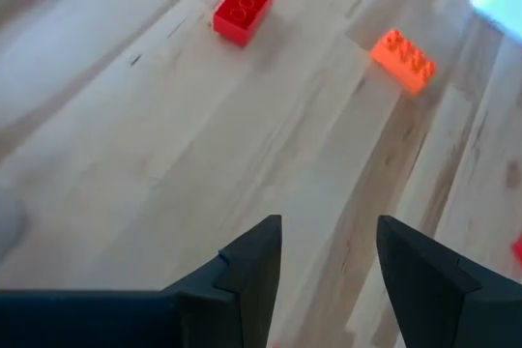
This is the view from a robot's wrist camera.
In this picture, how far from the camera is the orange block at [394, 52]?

around 0.314 meters

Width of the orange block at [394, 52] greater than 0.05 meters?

no

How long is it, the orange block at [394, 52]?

around 0.064 meters

